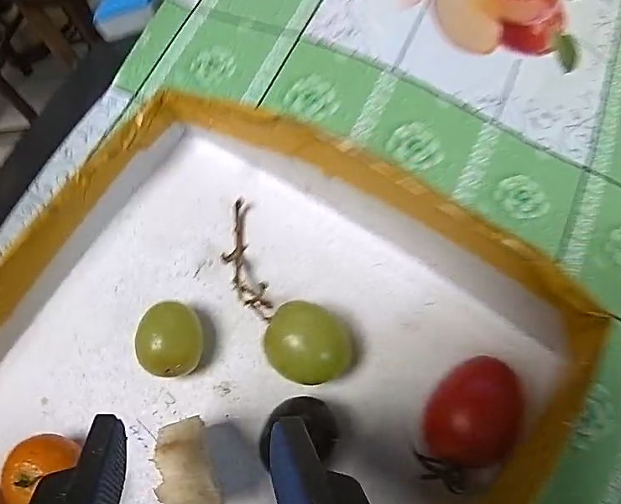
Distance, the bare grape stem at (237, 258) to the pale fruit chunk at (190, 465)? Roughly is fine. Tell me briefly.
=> 8 cm
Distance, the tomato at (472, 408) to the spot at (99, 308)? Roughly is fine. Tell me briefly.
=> 15 cm
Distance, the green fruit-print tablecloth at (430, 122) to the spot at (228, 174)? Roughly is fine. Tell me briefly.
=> 9 cm
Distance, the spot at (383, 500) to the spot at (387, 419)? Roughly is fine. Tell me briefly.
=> 3 cm
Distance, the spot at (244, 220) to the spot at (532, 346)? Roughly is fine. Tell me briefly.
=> 12 cm
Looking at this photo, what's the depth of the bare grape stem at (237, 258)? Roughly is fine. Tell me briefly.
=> Somewhere near 19 cm.
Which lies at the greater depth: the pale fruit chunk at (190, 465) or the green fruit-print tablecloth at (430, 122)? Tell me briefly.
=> The green fruit-print tablecloth.
